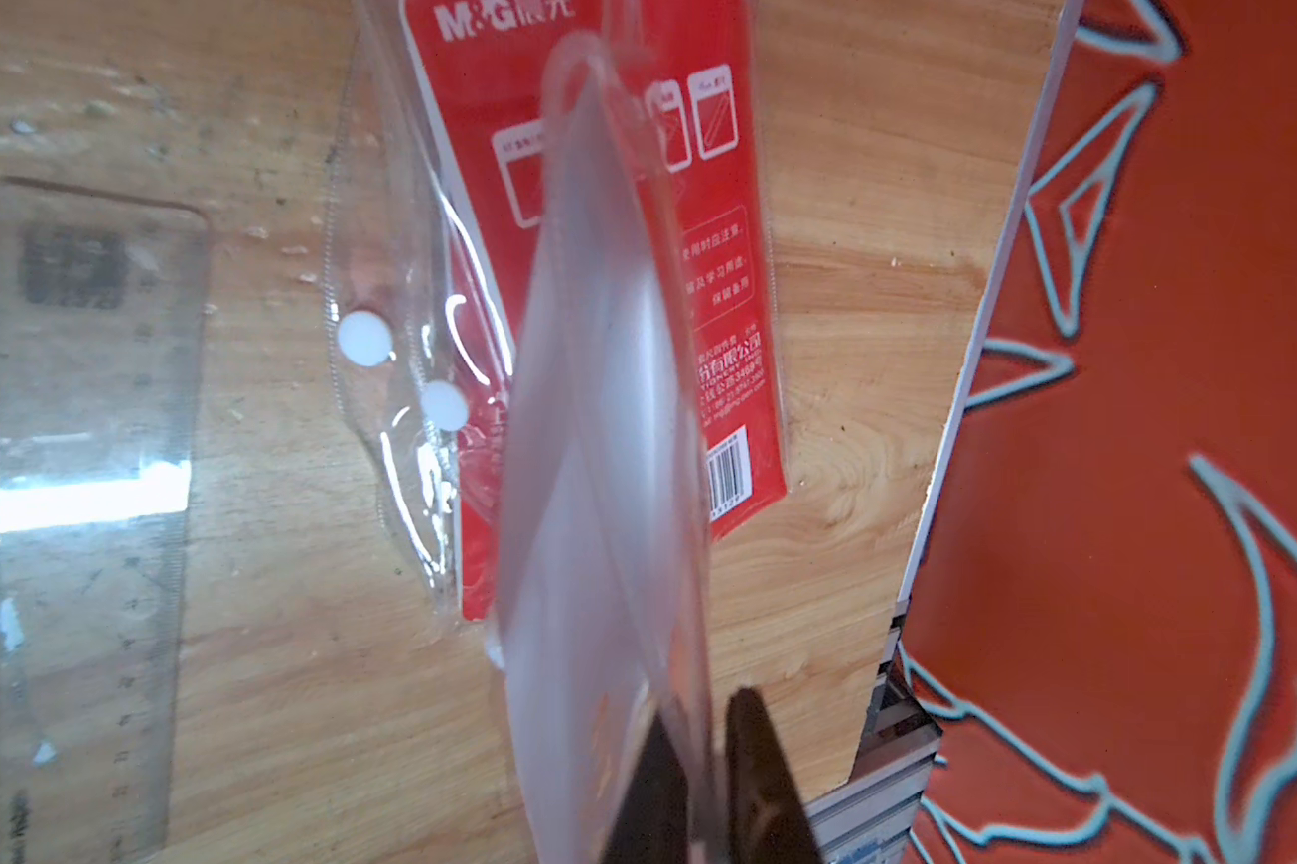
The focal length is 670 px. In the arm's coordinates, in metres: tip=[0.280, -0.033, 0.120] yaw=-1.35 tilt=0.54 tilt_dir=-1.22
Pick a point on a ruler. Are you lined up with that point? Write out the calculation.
Ruler: pixel (99, 259)
Going straight down, the gripper lands at: (511, 409)
Error right in the picture ≈ -0.073 m
Error up in the picture ≈ 0.049 m
Picture right, in the arm's axes = (cos(yaw), sin(yaw)) = (cos(-1.35), sin(-1.35)) = (0.219, -0.976)
Picture up, in the arm's axes = (-sin(yaw), cos(yaw)) = (0.976, 0.219)
Move = error right × picture right + error up × picture up = -0.073 × (0.219, -0.976) + 0.049 × (0.976, 0.219) = (0.032, 0.082) m
Target = tip + move = (0.280, -0.033) + (0.032, 0.082) = (0.312, 0.049) m
Length of the move = √(0.032² + 0.082²) = 0.088 m
Lined up (within 0.02 m)? 0.088 ≥ 0.02, so no
